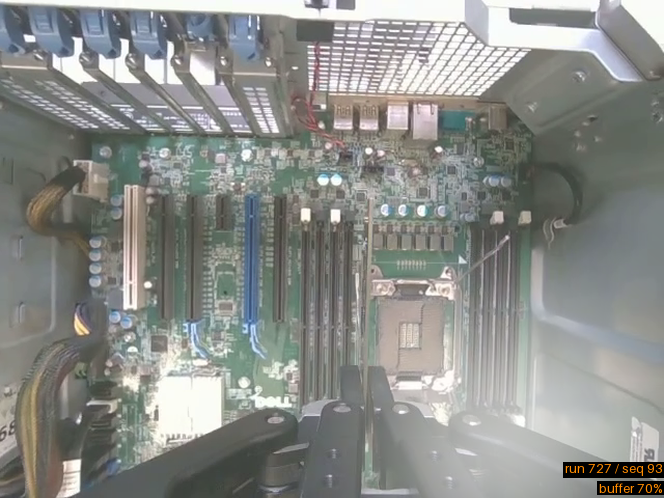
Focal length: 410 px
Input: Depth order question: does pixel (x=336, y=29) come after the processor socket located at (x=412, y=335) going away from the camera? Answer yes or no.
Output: no
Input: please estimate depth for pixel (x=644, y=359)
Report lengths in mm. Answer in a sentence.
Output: Pixel (x=644, y=359) appears at a camera distance of 202mm.
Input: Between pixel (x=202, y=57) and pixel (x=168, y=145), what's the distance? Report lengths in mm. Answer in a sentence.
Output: Measured point to point, pixel (x=202, y=57) and pixel (x=168, y=145) are 122mm apart.
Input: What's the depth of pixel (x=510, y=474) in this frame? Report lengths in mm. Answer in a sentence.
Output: The distance between the lens and pixel (x=510, y=474) is 90mm.
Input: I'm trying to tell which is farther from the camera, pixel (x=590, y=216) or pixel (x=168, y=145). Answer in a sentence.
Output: Of the pair pixel (x=590, y=216) and pixel (x=168, y=145), the one farther out is pixel (x=168, y=145).
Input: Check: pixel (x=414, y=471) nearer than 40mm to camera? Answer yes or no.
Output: no
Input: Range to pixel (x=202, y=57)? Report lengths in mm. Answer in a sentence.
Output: As far as I can tell, pixel (x=202, y=57) is 187mm from the camera.
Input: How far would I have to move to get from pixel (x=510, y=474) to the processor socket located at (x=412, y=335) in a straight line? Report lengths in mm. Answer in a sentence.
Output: Going straight from pixel (x=510, y=474) to the processor socket located at (x=412, y=335) covers 212mm.
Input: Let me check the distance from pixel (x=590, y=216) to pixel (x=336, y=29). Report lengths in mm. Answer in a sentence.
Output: Pixel (x=336, y=29) lies at a distance from pixel (x=590, y=216) of about 185mm.
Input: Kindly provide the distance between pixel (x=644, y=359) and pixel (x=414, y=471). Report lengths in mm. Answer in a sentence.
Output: Pixel (x=644, y=359) and pixel (x=414, y=471) sit about 188mm from each other.
